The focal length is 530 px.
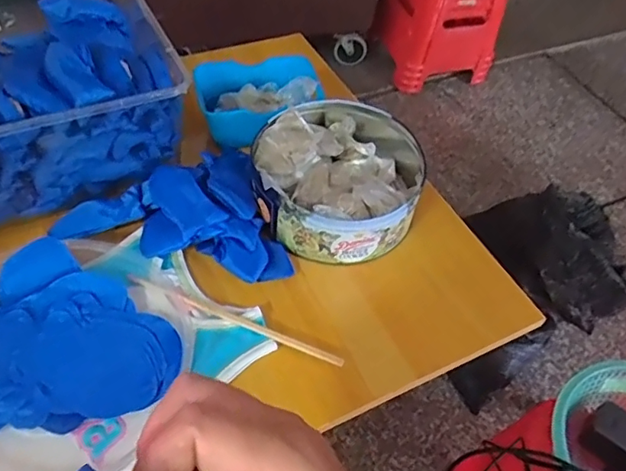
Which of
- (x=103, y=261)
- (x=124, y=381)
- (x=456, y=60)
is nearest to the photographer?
(x=124, y=381)

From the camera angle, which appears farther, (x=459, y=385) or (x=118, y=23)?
(x=459, y=385)

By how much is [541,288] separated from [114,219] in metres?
0.704

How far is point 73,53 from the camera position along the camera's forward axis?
50.5cm

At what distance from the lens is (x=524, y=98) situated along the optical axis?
58.72 inches

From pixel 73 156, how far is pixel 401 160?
1.186 feet

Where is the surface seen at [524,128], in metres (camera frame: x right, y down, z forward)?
(0.574, -0.289, 1.437)

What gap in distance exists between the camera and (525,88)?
150.1 cm

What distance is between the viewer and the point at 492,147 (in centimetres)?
137.4

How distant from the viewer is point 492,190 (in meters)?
1.307

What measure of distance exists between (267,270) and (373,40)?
1118 millimetres

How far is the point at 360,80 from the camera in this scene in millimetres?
1560

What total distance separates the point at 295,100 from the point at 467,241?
10.67 inches

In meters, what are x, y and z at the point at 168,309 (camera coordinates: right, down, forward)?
(-0.139, 0.071, 0.510)

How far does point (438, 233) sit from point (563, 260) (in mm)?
407

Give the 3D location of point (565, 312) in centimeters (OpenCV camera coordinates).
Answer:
(42.7, 13.0, 89.8)

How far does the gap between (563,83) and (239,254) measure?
133.3 cm

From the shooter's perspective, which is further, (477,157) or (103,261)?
(477,157)

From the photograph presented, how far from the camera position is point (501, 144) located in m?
1.396

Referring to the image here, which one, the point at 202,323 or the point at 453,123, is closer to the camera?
the point at 202,323

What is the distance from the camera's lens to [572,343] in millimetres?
1057

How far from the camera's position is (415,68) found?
141.2cm

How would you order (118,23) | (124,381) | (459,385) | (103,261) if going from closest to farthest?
(124,381) < (103,261) < (118,23) < (459,385)
